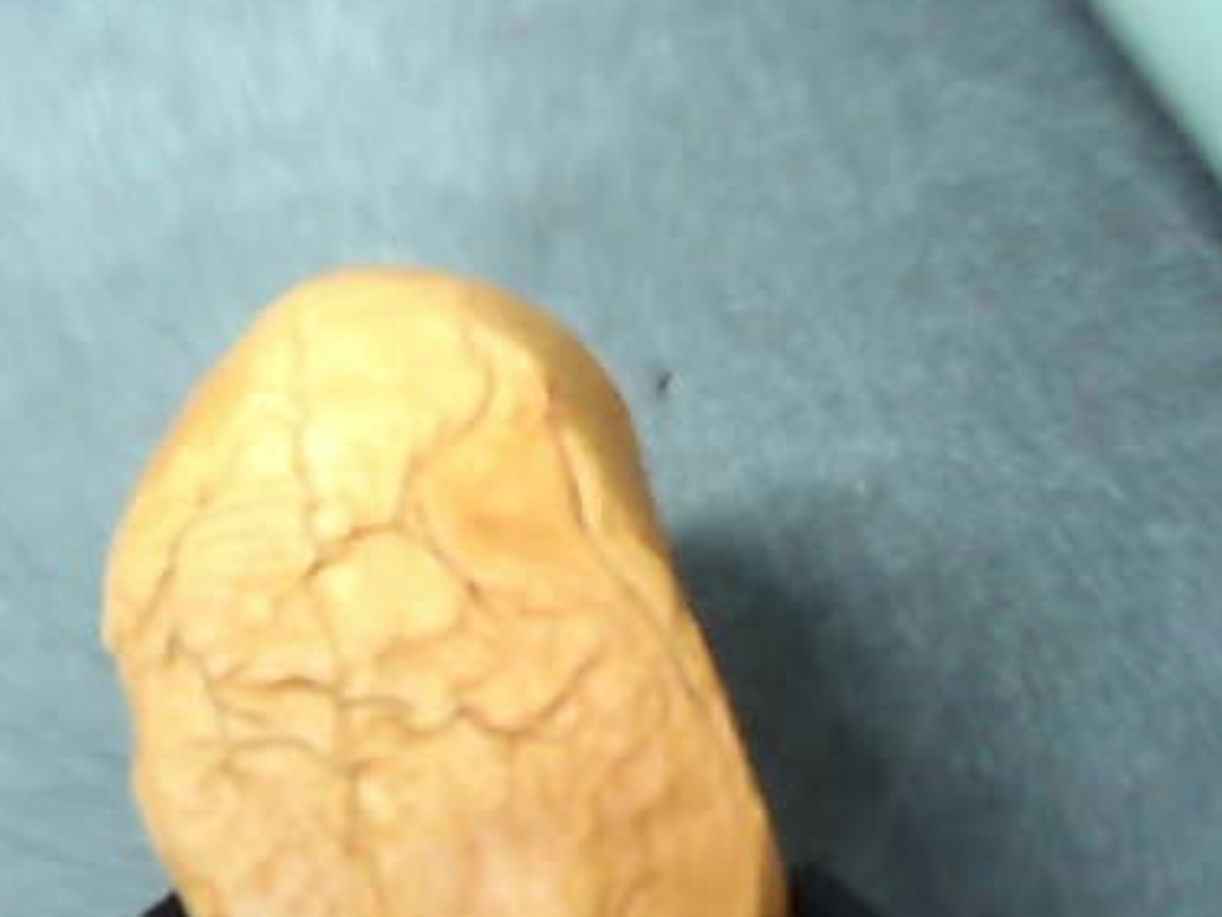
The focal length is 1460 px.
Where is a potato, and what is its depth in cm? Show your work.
Location: (450, 788)
Opposite edges: (178, 887), (732, 719)
Size in the image = √((732 − 178)² + (887 − 719)²) = 579 px
Physical size ≈ 4.3 cm
Depth = focal length × physical size / size in the image = 1460 × 4.3 / 579 = 10.8 cm
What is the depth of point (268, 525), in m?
0.114
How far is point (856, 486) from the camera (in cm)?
18.7
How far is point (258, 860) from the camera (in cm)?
10.7
